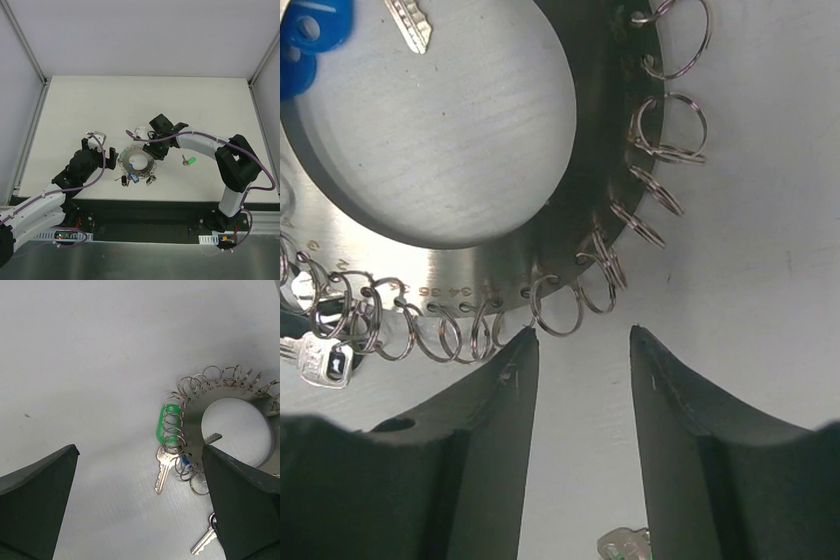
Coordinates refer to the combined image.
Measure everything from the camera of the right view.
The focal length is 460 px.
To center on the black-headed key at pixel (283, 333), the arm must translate left.
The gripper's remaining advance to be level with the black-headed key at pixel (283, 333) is 1.3 centimetres.
